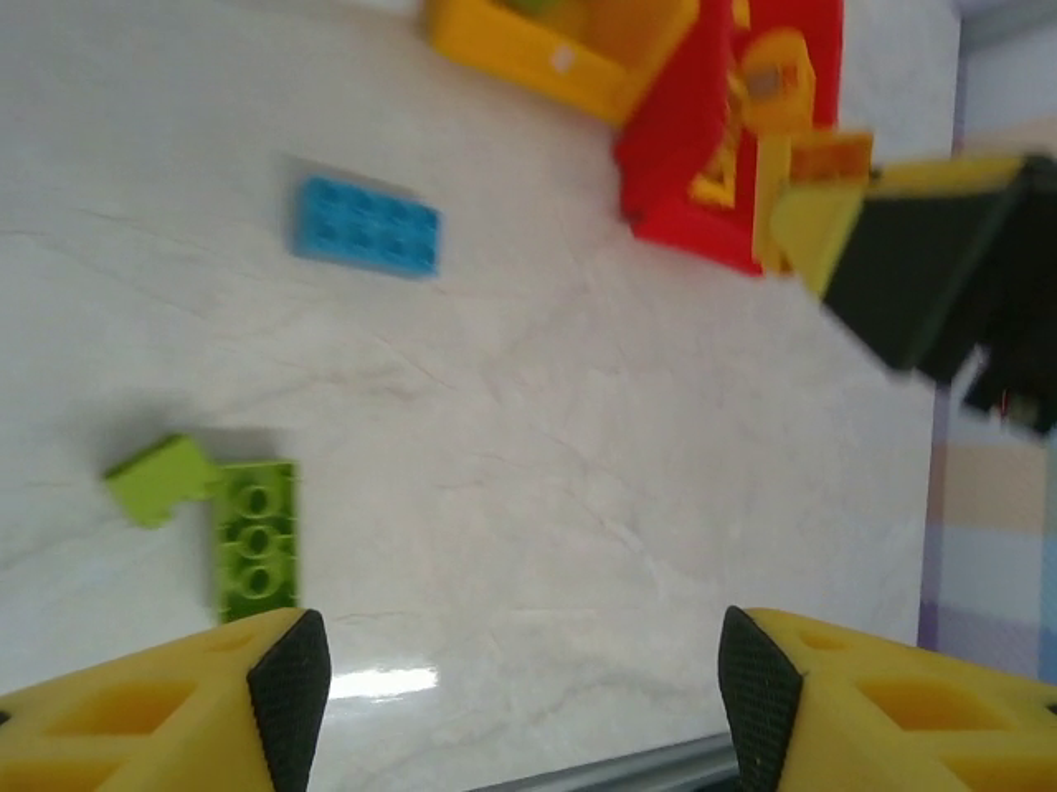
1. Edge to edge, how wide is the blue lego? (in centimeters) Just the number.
3.4
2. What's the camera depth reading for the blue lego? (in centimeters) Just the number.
28.0
